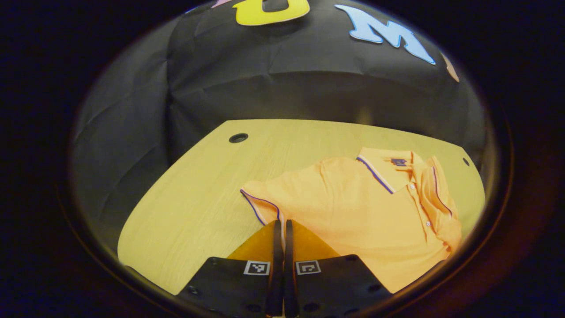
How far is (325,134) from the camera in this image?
1.179 ft

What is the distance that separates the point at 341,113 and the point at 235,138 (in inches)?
14.04

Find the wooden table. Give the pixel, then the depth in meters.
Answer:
(194,194), 0.215 meters

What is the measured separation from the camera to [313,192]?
0.201 metres

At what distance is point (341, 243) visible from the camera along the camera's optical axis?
0.126 m

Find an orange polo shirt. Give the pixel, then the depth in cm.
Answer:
[362,207], 16.7 cm

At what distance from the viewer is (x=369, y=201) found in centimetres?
17.4

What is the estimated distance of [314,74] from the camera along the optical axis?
37.4 centimetres

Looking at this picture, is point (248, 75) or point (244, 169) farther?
point (248, 75)

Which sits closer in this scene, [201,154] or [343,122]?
[201,154]

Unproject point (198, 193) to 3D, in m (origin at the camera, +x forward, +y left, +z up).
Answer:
(0.217, 0.151, -0.066)

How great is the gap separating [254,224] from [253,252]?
0.100m

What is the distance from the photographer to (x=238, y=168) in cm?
27.2

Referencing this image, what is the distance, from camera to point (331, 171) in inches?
9.24

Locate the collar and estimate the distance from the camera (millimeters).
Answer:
(384, 168), 231 millimeters

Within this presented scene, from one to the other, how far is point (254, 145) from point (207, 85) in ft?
1.490

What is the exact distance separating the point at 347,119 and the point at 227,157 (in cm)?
40.3

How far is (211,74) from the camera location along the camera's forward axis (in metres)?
0.446

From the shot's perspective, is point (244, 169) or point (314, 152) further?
point (314, 152)

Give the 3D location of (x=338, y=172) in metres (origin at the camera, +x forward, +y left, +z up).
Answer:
(0.232, -0.097, -0.021)
